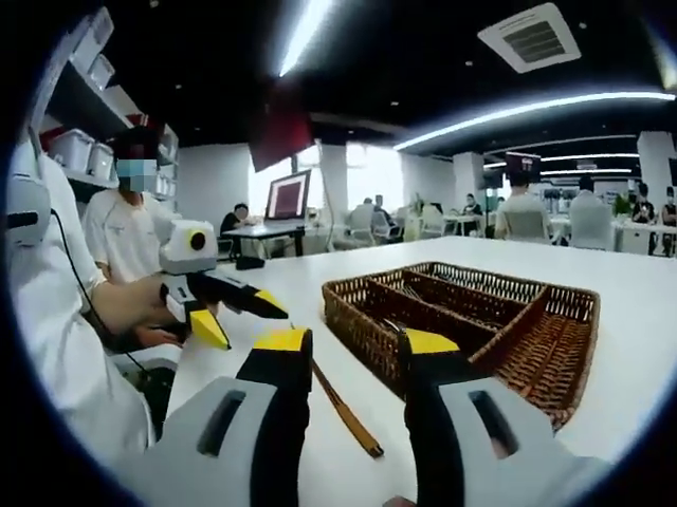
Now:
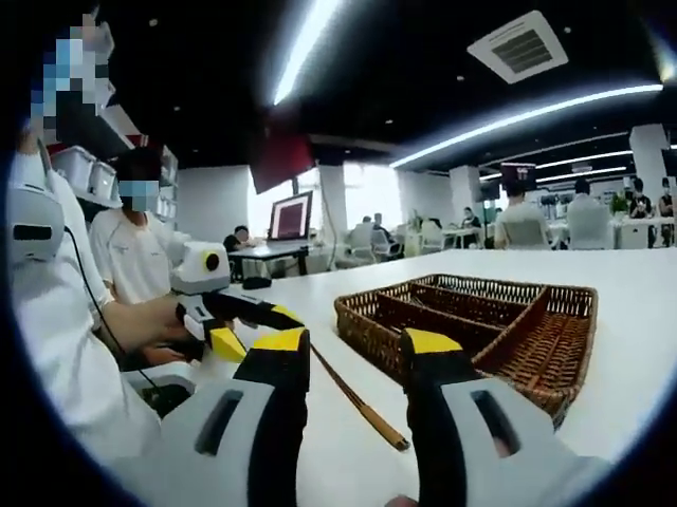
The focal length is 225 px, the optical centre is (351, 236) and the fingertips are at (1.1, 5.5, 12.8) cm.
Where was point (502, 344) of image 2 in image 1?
[497, 347]
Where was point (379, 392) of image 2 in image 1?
[358, 389]
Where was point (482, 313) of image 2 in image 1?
[478, 308]
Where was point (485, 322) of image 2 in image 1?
[479, 319]
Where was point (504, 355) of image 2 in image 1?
[496, 359]
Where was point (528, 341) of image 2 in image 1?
[523, 344]
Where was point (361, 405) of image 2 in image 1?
[339, 403]
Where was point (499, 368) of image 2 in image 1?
[491, 372]
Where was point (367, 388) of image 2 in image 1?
[346, 382]
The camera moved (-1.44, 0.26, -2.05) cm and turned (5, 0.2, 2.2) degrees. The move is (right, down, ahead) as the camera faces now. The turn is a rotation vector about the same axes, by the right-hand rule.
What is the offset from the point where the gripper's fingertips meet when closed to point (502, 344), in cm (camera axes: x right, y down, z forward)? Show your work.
Match in image 1: (497, 347)
Lens distortion: too large to triangulate
Estimated depth: about 16.0 cm
Right of the camera: about 14.4 cm
Down from the camera: about 10.4 cm
Offset = (right, down, depth) - fingertips = (14.4, 10.4, 16.0) - (1.1, 5.5, 12.8) = (13.3, 4.9, 3.2) cm
Between the fingers? no
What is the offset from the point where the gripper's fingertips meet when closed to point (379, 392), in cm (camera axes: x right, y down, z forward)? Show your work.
Match in image 1: (358, 389)
Lens distortion: too large to triangulate
Estimated depth: about 18.0 cm
Right of the camera: about 2.7 cm
Down from the camera: about 15.3 cm
Offset = (right, down, depth) - fingertips = (2.7, 15.3, 18.0) - (1.1, 5.5, 12.8) = (1.6, 9.8, 5.2) cm
Between the fingers? no
